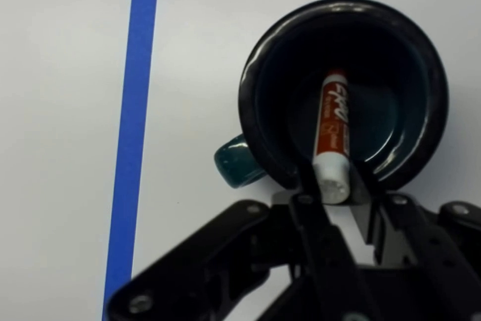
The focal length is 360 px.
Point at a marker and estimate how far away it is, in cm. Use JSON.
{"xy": [330, 160], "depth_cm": 16.8}
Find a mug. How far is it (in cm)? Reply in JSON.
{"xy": [350, 34], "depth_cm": 19.7}
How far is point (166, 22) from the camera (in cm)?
29.8
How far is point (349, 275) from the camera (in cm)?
8.4
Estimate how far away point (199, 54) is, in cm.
29.2
